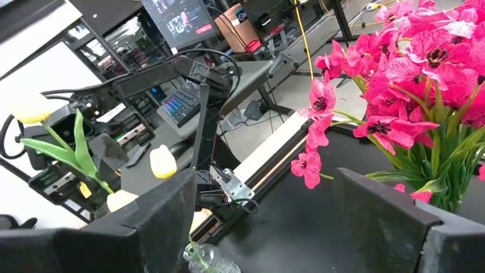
Question: How far should I advance the hand so its fingertips are level with the leaf at column 83, row 156, in millimetres? Roughly is fine.
Answer: 195 millimetres

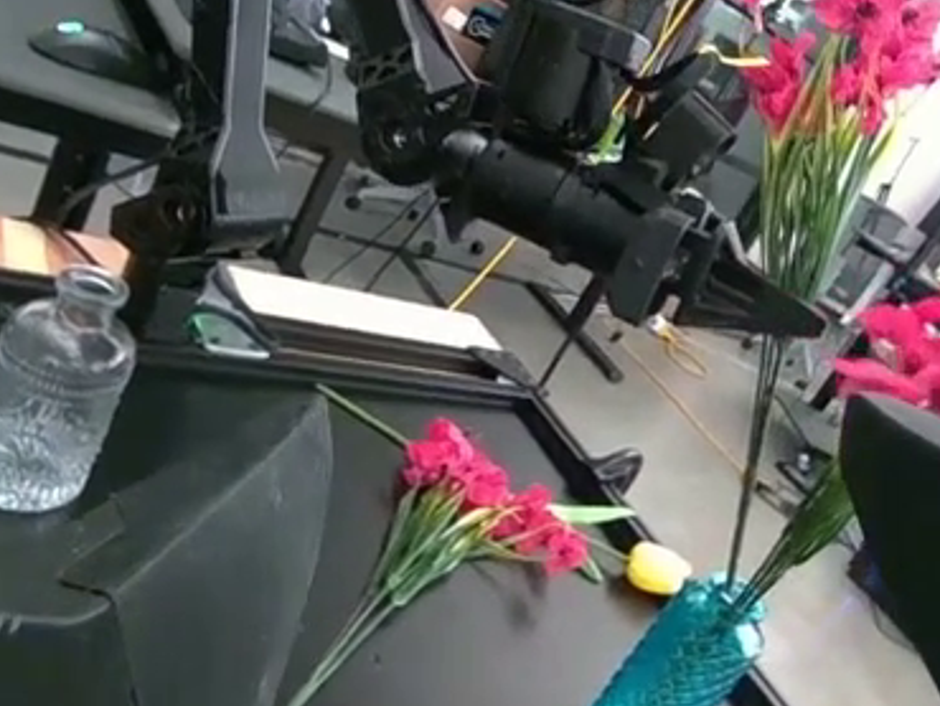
Question: How far should I advance the hand so its fingertips are level with the blue vase, in millimetres? Roughly is fine.
Answer: 260 millimetres

